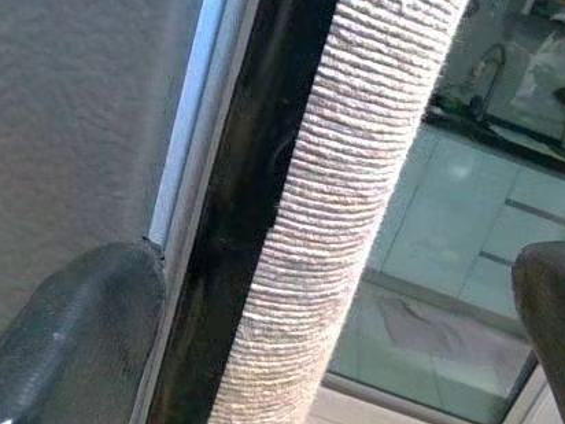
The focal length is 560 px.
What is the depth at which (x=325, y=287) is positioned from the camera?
11.2 cm

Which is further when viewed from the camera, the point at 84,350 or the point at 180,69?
the point at 180,69

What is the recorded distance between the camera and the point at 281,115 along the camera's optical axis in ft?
0.291

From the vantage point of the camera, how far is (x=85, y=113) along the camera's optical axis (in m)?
0.100

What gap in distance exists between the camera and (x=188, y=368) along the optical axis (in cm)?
10.0

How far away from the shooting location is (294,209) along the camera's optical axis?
0.098 meters

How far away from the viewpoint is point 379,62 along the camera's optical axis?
90 millimetres

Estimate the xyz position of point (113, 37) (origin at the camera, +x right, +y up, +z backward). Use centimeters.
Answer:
(-2.9, 2.9, -9.5)

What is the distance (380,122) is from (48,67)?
5.7 cm

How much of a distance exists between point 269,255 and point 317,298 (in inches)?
0.69

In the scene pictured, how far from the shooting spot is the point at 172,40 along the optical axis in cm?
9.5

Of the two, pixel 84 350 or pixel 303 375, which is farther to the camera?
pixel 303 375

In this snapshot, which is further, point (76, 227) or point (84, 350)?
point (76, 227)

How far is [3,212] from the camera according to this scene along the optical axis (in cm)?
10.8

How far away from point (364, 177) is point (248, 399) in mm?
51

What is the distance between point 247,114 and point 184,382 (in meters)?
0.050

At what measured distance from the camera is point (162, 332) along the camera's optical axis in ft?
0.332

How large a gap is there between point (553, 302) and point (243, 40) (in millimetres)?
63

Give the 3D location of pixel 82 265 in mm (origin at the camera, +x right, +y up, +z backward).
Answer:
(-30, -8, -84)

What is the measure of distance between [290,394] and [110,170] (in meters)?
0.061

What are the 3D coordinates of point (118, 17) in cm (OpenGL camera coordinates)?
(-2.7, 3.2, -9.4)
